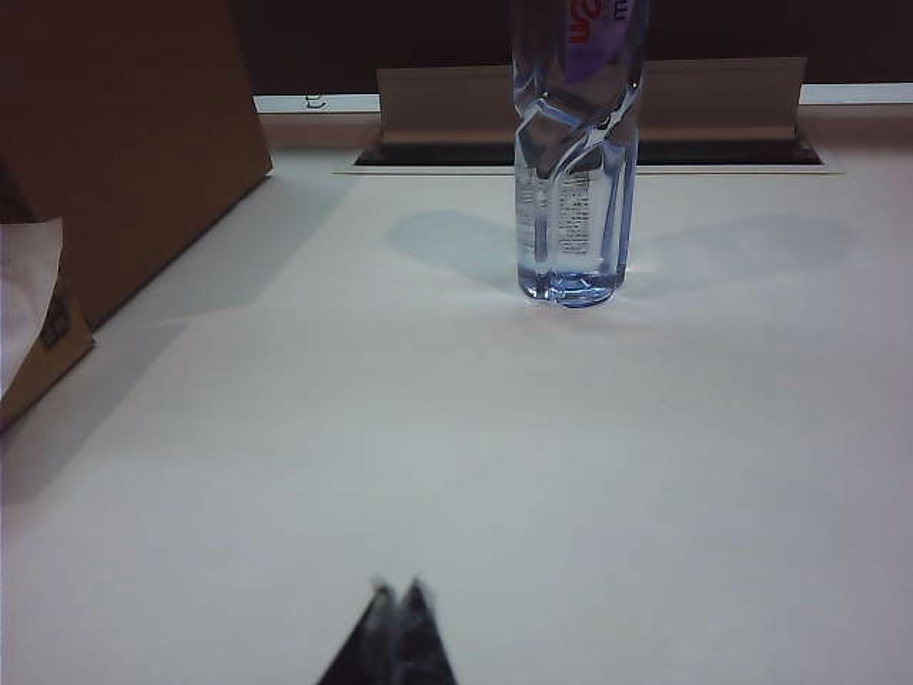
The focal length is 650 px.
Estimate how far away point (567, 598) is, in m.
0.22
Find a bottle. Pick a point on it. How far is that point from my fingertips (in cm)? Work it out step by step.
Where the fingertips would meet: pixel (404, 593), depth ≈ 9.6 cm
Bottle: pixel (578, 49), depth ≈ 28.2 cm
Forward = object depth − fingertip depth = 28.2 − 9.6 = 18.6 cm
Right of the fingertips ≈ 5.8 cm
Down from the fingertips ≈ -16.3 cm
Total distance = √(forward² + right² + down²) = √(18.6² + 5.8² + (-16.3)²) = 25.4 cm
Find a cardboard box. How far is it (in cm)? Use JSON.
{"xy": [131, 136], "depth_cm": 38.9}
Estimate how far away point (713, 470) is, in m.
0.26
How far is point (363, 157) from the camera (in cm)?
57.2
